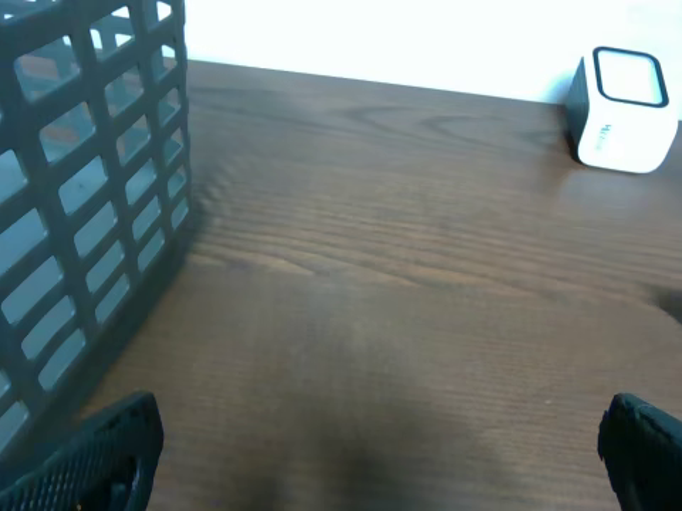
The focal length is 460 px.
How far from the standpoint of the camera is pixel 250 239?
0.341m

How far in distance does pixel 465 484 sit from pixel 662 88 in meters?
0.438

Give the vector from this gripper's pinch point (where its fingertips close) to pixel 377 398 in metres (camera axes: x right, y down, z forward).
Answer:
(0.013, 0.045, 0.158)

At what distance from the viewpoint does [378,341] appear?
28.1cm

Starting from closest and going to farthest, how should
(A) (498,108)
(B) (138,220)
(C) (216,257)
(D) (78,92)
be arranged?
(D) (78,92)
(B) (138,220)
(C) (216,257)
(A) (498,108)

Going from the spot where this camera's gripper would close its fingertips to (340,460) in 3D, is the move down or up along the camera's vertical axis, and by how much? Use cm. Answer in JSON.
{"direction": "down", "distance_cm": 6.7}

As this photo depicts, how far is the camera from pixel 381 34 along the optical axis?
21.09 inches

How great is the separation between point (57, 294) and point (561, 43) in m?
0.558

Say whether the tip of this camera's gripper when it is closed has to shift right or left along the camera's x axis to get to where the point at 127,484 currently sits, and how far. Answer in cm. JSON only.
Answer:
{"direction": "left", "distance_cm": 4.8}

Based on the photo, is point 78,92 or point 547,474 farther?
point 547,474

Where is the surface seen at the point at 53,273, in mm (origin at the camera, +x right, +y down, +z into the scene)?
(-115, 7, 194)

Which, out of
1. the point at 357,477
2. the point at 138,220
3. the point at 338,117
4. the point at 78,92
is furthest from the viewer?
the point at 338,117

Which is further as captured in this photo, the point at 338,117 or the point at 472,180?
the point at 338,117

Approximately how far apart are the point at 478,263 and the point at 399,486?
0.173 metres

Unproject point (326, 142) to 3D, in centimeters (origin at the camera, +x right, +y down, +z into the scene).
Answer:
(-1.3, -10.9, 44.9)

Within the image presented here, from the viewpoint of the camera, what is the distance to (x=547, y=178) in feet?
1.404

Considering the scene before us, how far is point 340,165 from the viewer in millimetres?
421

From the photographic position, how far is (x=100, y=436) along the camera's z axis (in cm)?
8.4

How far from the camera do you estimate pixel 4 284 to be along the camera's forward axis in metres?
0.159

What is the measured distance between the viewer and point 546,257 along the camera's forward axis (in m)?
0.345

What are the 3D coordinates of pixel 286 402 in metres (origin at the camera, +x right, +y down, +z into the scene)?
(-0.029, 0.079, 0.249)

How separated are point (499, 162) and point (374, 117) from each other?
0.142 metres

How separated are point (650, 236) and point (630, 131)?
0.115 metres

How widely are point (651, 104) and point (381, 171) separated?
0.901ft

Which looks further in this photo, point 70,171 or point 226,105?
point 226,105

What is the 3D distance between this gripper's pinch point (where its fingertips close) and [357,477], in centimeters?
14.7

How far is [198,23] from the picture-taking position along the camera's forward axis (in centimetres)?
55.5
